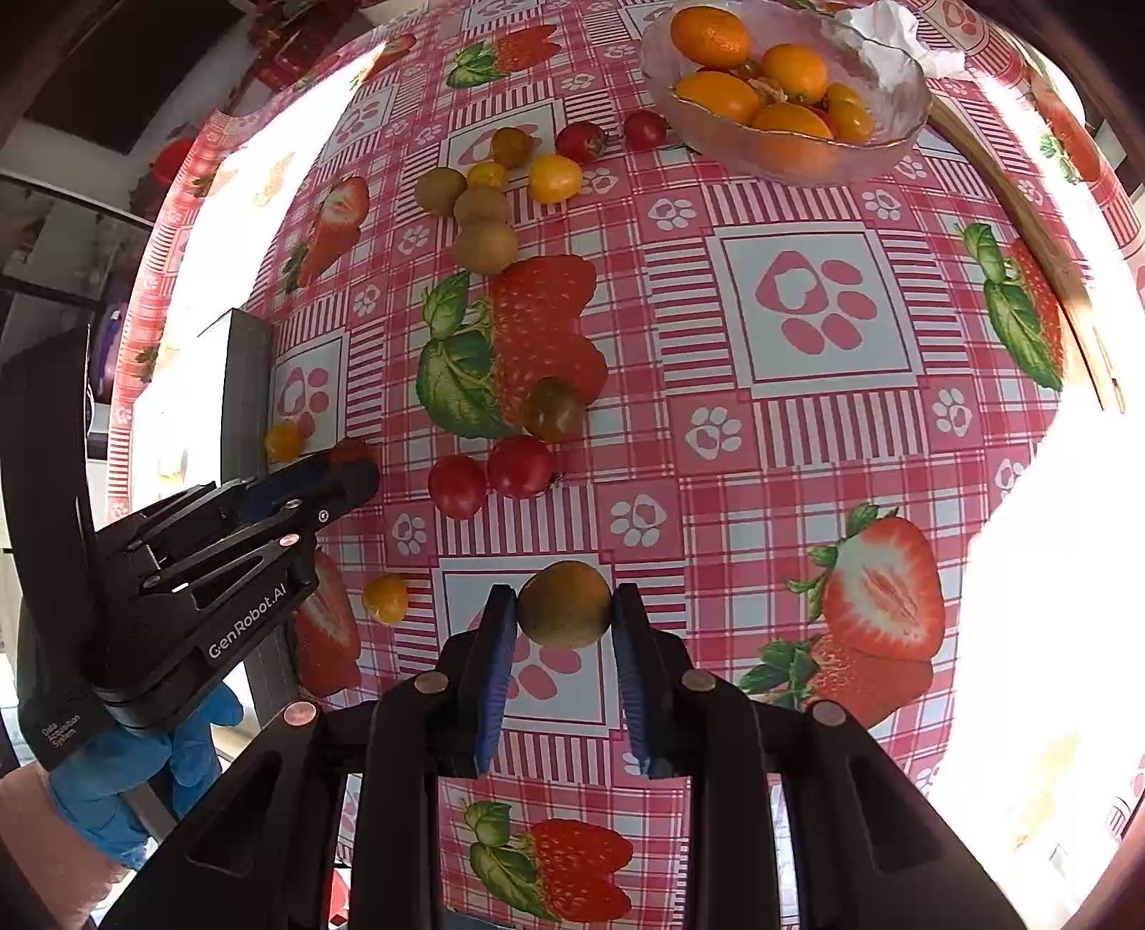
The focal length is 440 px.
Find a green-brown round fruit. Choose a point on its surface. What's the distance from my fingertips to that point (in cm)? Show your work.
Where the fingertips would meet: pixel (565, 609), depth ≈ 12.9 cm
Green-brown round fruit: pixel (566, 605), depth ≈ 11.1 cm
Forward = object depth − fingertip depth = 11.1 − 12.9 = -1.8 cm
Right of the fingertips ≈ 0.0 cm
Down from the fingertips ≈ -0.6 cm
Total distance = √(forward² + right² + down²) = √((-1.8)² + 0.0² + (-0.6)²) = 1.9 cm
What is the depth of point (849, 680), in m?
0.122
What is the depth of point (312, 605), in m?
0.202
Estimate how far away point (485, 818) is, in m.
0.164
